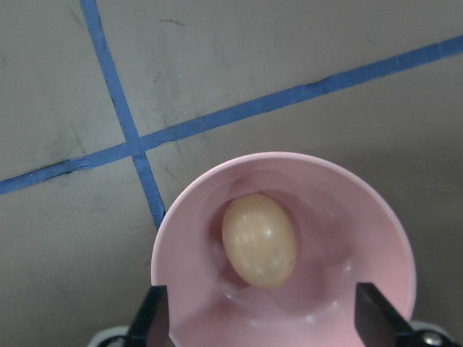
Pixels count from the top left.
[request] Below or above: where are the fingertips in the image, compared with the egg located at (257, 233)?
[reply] Below.
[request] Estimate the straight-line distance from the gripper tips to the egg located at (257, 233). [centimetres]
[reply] 4.0 cm.
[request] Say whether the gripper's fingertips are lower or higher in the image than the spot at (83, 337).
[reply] Higher.
